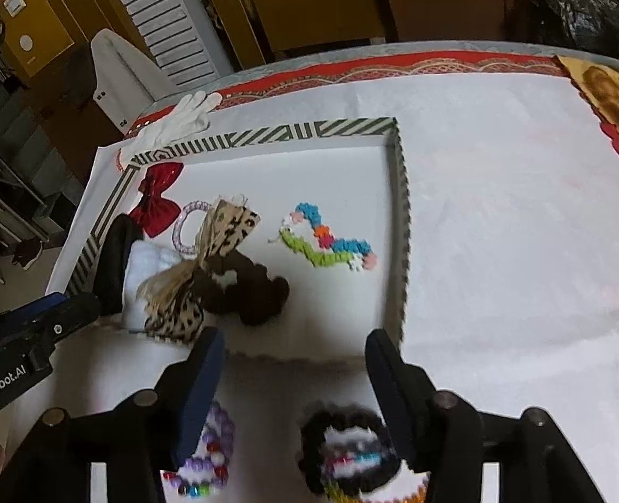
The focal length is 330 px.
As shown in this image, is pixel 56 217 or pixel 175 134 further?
pixel 56 217

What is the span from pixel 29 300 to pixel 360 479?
2240 mm

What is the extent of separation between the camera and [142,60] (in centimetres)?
76.1

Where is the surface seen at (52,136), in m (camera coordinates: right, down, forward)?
(-0.883, -0.400, 0.817)

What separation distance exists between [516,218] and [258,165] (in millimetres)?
264

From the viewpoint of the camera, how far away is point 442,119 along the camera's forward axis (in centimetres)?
32.4

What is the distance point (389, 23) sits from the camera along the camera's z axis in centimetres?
68.4

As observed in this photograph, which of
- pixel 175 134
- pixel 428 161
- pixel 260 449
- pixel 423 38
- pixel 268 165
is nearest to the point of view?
pixel 260 449

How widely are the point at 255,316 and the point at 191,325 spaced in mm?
61

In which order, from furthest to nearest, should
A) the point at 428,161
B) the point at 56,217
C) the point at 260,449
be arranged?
the point at 56,217
the point at 428,161
the point at 260,449

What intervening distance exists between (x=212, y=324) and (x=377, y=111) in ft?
0.96

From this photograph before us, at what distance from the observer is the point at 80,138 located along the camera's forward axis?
86.1 centimetres

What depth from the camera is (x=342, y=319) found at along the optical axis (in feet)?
0.76

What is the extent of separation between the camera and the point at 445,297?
22.5 cm

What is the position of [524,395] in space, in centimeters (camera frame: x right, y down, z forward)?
(14.7, 9.7, 17.1)

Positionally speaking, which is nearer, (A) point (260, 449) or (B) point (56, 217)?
(A) point (260, 449)

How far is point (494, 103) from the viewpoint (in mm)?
323

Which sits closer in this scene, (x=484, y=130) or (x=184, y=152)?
(x=484, y=130)

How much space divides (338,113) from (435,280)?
23.8cm

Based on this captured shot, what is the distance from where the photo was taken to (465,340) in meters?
0.20

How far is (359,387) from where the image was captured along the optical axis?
8.11 inches

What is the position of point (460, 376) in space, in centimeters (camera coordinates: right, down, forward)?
(10.2, 8.4, 19.3)

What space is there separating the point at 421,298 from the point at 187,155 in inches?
12.05
